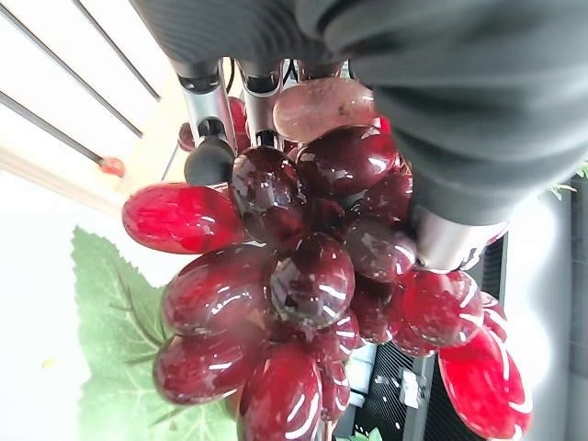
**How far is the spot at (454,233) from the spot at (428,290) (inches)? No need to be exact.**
1

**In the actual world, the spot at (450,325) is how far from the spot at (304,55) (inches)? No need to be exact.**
3

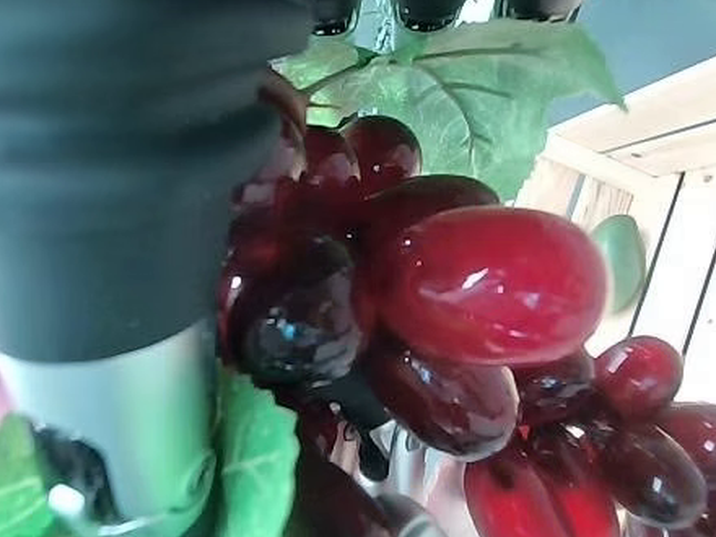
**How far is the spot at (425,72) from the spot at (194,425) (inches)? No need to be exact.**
4

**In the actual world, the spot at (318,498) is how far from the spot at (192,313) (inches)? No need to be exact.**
3

